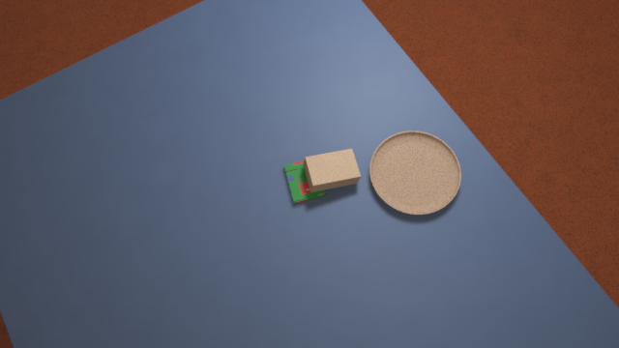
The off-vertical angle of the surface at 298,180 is 90 deg.
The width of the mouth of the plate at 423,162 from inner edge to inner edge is 6.8 inches.
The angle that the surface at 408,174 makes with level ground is 0 deg.
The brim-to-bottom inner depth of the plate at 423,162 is 0.5 inches.
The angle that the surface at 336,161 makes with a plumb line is 82 deg.
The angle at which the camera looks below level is 68 deg.
